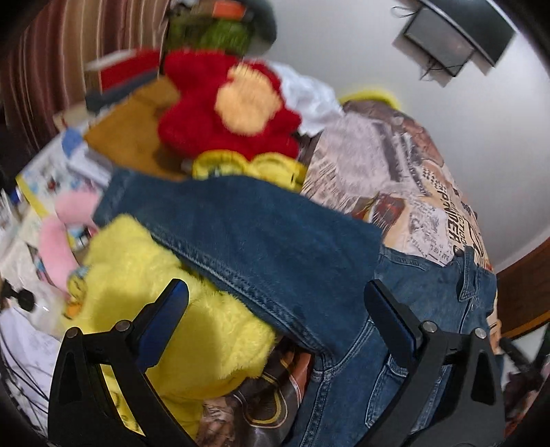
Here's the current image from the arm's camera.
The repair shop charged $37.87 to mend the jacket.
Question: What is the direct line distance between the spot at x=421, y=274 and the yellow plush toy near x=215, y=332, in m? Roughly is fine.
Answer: 0.32

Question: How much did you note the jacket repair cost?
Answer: $37.87

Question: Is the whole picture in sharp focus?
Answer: No, the middle is fairly sharp, but the left side and far background look blurry.

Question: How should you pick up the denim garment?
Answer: Pinch a fold of the fabric firmly and lift slowly so it doesn't drag other things along.

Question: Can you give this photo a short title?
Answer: Denim jacket among soft items

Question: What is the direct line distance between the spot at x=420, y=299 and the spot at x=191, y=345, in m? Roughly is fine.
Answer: 0.31

